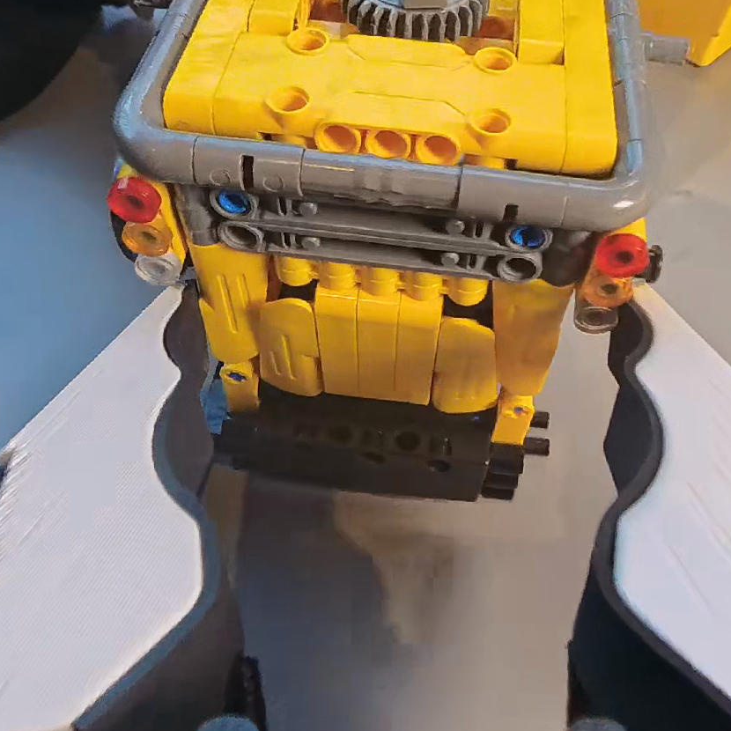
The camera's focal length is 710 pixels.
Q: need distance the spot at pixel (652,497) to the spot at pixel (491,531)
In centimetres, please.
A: Roughly 11 centimetres.
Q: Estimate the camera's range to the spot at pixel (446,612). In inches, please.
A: Roughly 7 inches.
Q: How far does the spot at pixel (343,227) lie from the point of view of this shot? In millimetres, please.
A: Roughly 116 millimetres.
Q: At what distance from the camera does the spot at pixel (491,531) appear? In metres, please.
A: Roughly 0.19 metres.
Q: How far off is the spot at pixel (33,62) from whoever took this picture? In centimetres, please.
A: Roughly 29 centimetres.
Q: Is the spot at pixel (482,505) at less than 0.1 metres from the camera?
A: No.
